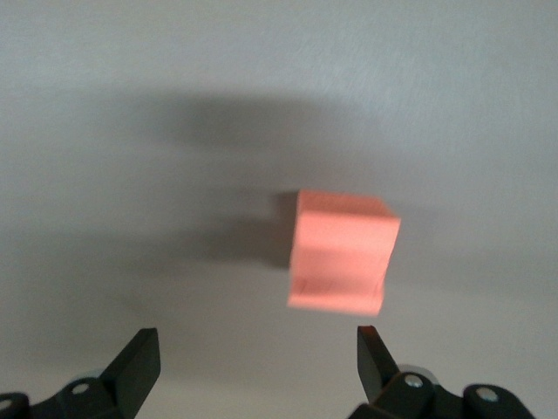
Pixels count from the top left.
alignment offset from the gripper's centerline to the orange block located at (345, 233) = Right: 5.0 cm, up: 4.2 cm
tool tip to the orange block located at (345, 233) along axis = 4.2 cm
